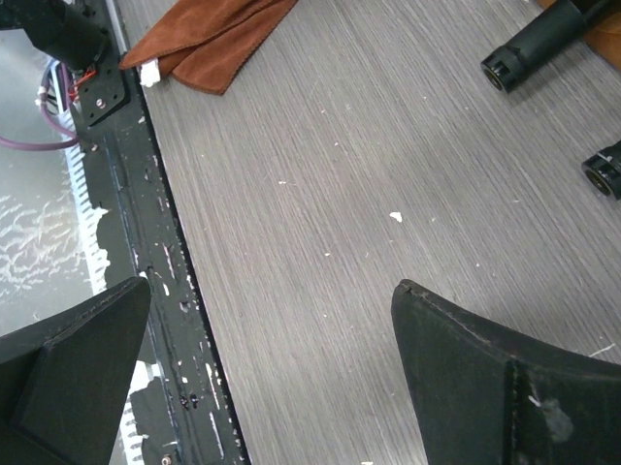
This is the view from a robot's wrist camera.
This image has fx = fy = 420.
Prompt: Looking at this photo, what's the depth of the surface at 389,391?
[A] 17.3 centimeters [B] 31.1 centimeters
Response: [B] 31.1 centimeters

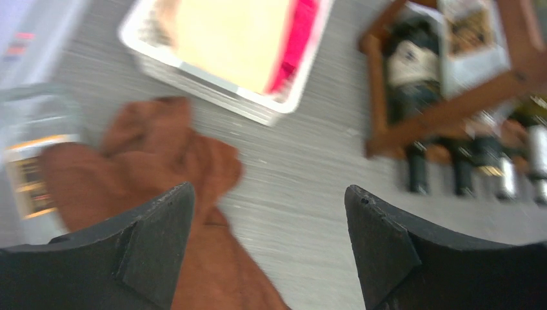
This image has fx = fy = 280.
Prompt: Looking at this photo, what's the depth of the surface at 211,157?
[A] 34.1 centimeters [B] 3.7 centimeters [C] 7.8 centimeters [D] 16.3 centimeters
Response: [A] 34.1 centimeters

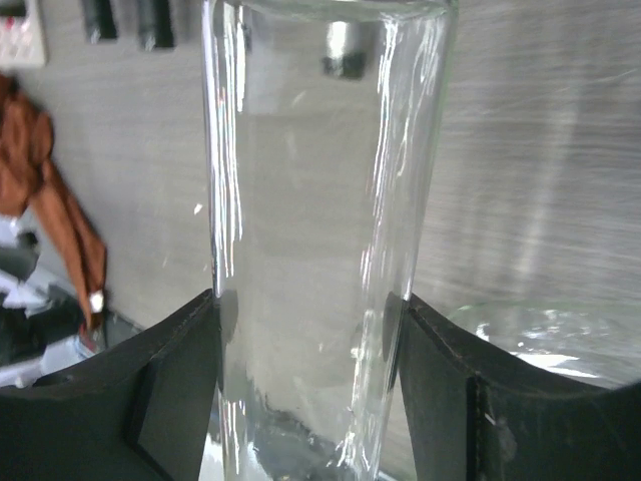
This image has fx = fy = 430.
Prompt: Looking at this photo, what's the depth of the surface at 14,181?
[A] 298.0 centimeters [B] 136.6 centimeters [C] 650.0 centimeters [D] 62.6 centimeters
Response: [D] 62.6 centimeters

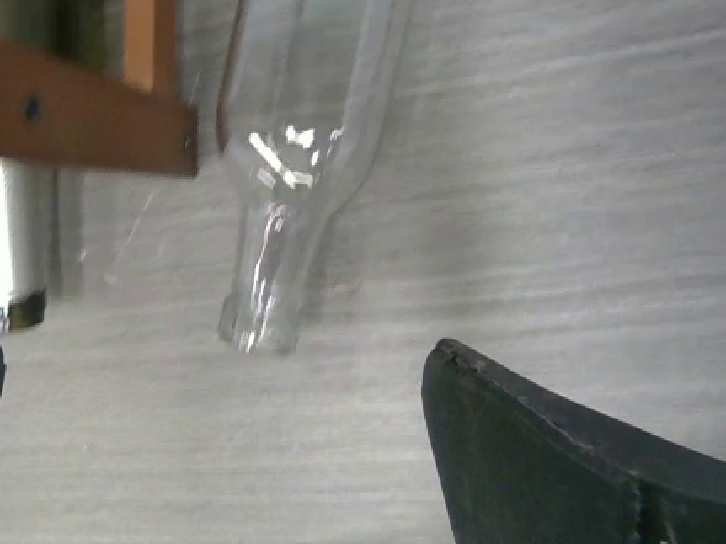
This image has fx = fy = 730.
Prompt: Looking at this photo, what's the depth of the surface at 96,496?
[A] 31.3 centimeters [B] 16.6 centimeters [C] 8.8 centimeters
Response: [A] 31.3 centimeters

